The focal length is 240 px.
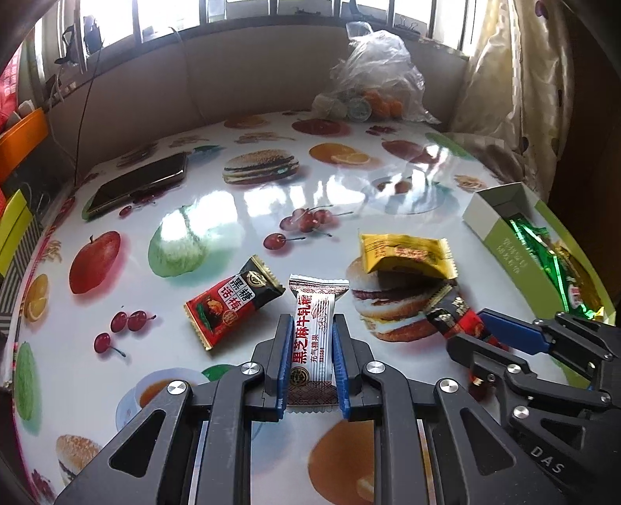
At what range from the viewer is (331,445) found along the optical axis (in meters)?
0.103

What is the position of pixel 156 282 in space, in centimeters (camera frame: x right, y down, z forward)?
(-12.7, 2.4, 16.9)

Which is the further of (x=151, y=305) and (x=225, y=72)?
(x=225, y=72)

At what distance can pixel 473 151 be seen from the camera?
49.4 centimetres

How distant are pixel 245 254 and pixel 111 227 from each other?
0.610ft

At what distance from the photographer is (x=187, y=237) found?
20.1 cm

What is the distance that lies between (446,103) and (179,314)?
0.805 metres

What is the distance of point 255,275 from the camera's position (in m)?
0.157

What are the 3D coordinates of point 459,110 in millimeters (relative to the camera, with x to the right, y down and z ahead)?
(440, -425, 522)

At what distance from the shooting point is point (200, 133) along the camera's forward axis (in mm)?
368

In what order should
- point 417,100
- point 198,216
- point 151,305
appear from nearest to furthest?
point 151,305, point 198,216, point 417,100

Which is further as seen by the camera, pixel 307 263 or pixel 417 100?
pixel 417 100

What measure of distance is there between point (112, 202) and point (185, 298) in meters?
0.210

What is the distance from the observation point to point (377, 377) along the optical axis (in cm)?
7.2

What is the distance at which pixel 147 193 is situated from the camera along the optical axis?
24.9cm

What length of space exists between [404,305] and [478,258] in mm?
103

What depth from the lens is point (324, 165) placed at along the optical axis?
0.279 meters

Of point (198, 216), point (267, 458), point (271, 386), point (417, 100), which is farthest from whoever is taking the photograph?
point (417, 100)

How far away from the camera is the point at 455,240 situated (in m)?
0.205

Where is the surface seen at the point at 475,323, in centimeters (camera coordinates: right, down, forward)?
(10.4, 4.3, 12.1)

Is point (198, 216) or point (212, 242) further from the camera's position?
point (198, 216)

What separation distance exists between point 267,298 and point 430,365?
118 mm

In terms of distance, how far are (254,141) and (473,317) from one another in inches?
13.60
